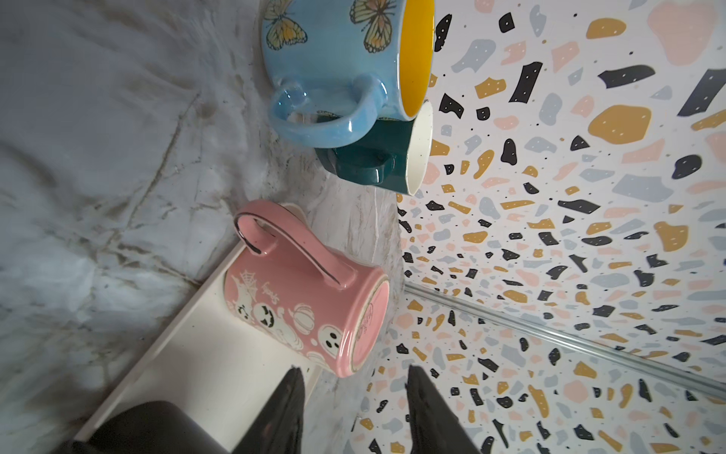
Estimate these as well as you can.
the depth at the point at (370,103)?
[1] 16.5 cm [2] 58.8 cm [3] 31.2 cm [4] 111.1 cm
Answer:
1
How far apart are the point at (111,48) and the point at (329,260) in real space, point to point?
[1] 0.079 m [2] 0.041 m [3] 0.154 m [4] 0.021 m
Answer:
3
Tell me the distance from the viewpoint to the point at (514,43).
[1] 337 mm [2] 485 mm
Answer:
1
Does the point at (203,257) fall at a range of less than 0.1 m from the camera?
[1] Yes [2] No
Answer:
2
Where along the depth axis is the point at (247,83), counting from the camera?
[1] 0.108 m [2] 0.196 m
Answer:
2
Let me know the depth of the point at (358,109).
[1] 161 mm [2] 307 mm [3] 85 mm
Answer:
1
